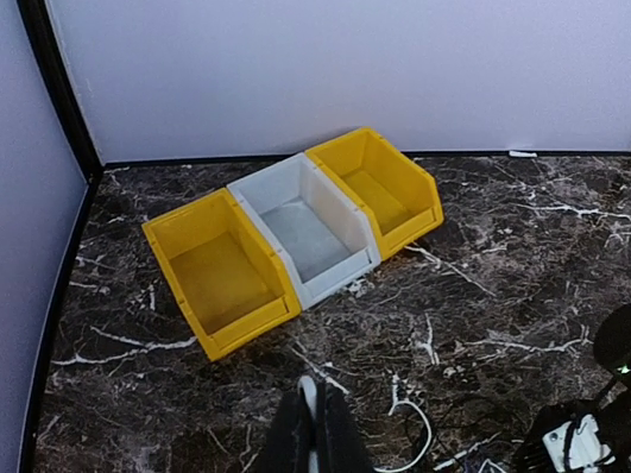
What's your best estimate of how long the white bin at pixel column 320, row 234 is?
a. 33.7 centimeters
b. 18.3 centimeters
b
Tell me the distance between the camera and the yellow bin at pixel column 227, row 279.
a. 23.5 centimeters
b. 51.0 centimeters
c. 10.8 centimeters
b
How far does the white bin at pixel column 320, row 234 lie from the point of view of this shot?
a. 109.6 centimeters
b. 29.2 centimeters
c. 56.5 centimeters
d. 15.0 centimeters
c
